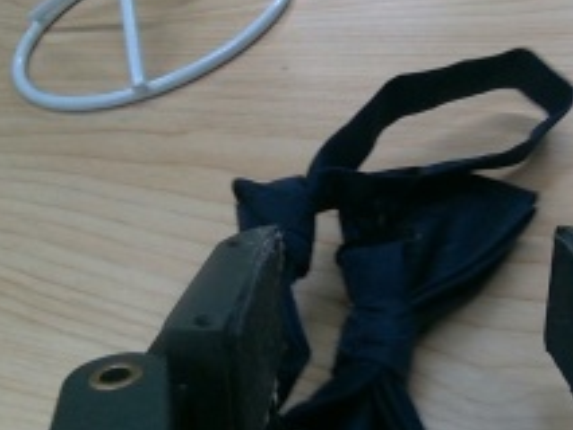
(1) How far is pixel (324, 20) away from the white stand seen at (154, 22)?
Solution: around 8.7 cm
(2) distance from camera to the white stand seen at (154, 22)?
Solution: around 28.8 cm
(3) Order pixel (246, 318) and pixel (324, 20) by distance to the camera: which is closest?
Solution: pixel (246, 318)
